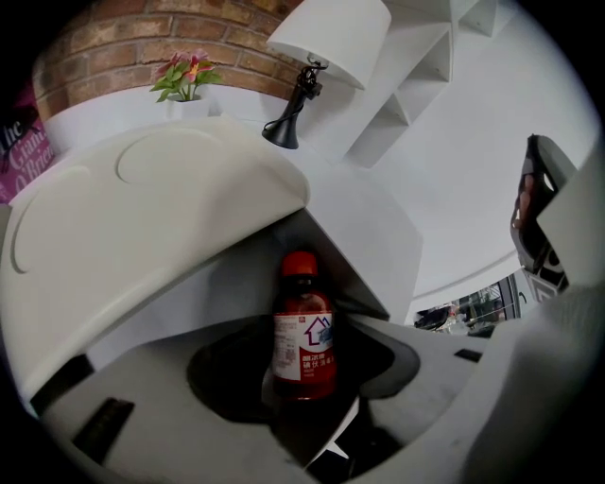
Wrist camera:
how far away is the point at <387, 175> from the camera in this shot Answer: 19.8 inches
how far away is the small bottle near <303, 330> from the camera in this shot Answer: 3.2 inches
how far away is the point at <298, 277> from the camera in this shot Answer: 3.9 inches
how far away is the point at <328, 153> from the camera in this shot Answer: 14.2 inches
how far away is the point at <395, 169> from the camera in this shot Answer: 18.6 inches
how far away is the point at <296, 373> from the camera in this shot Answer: 2.8 inches
